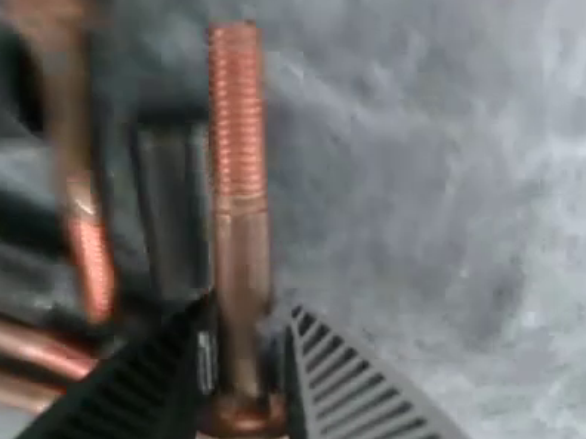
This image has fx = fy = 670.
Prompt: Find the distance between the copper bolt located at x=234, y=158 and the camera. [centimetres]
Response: 11.8 centimetres

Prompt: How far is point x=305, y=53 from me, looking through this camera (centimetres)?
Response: 13.5 centimetres

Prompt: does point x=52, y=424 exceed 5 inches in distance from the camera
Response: no

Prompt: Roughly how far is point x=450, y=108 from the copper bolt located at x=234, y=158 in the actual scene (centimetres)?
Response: 5.1 centimetres

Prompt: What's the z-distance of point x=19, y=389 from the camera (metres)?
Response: 0.154 metres

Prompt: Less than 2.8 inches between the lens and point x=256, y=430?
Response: no

